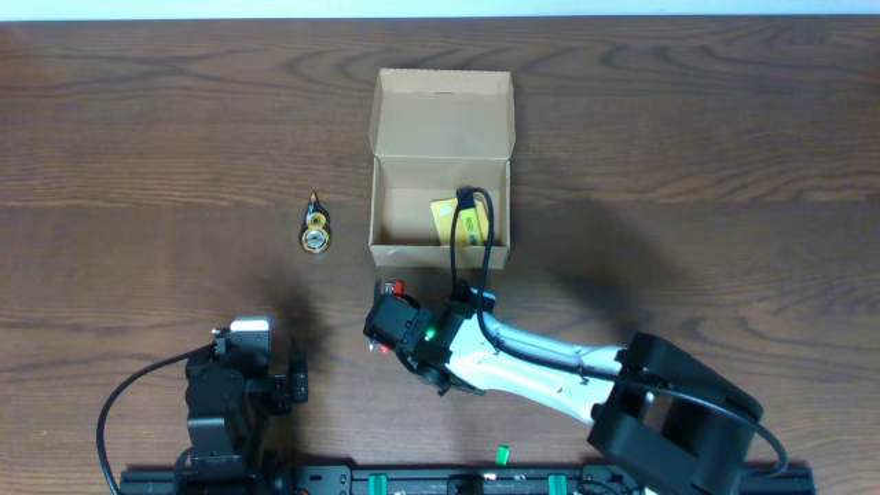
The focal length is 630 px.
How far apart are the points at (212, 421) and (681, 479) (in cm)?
40.7
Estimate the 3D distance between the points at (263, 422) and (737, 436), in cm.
47.8
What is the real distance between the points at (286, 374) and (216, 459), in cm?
13.9
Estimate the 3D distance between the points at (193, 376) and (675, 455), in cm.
54.4
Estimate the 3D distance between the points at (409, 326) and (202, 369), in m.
0.249
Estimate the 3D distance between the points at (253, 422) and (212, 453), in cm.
5.1
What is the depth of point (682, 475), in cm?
43.7
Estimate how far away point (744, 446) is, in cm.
45.9
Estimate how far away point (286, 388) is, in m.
0.737
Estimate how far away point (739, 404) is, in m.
0.464
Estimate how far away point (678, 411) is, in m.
0.478
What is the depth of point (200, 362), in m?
0.728
